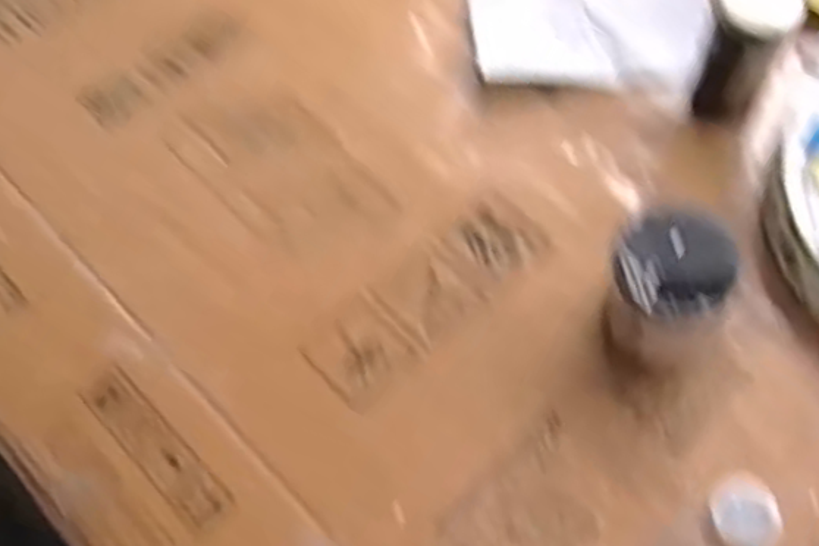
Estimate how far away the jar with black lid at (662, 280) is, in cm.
62.5
